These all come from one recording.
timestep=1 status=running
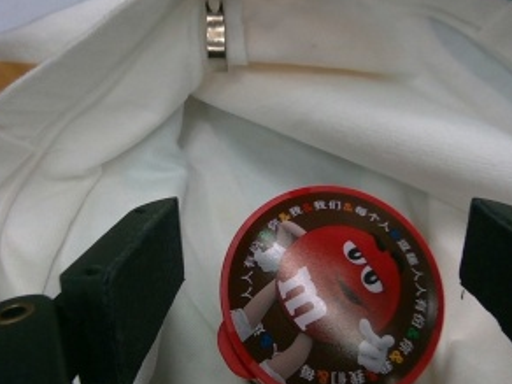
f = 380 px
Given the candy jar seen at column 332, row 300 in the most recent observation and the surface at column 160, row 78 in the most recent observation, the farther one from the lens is the surface at column 160, row 78 in the most recent observation.
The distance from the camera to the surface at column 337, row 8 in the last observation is 6.0 inches.
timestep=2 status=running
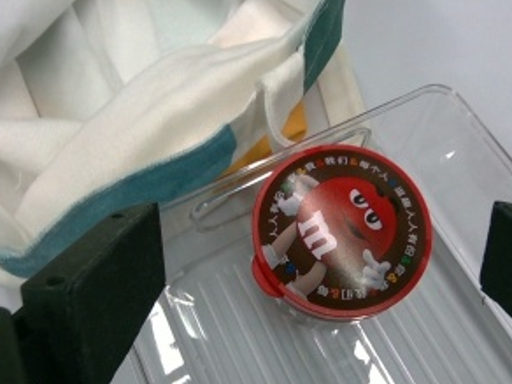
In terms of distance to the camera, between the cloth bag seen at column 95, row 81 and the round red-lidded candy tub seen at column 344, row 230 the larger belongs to the cloth bag.
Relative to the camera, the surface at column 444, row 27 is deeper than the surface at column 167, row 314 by 2.6 inches.
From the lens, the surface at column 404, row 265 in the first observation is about 4.2 inches away.
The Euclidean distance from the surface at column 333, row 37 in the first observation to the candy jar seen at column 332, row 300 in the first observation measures 4.5 inches.
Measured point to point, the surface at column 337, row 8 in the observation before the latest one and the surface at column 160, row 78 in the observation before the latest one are 3.2 inches apart.
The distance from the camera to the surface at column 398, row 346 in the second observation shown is 7.3 inches.
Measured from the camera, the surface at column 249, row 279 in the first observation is 4.2 inches away.
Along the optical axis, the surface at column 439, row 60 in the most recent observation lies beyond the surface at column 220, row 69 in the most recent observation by 3.0 inches.
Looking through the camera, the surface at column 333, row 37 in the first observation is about 6.3 inches away.
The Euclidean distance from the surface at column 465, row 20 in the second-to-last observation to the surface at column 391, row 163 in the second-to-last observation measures 2.4 inches.
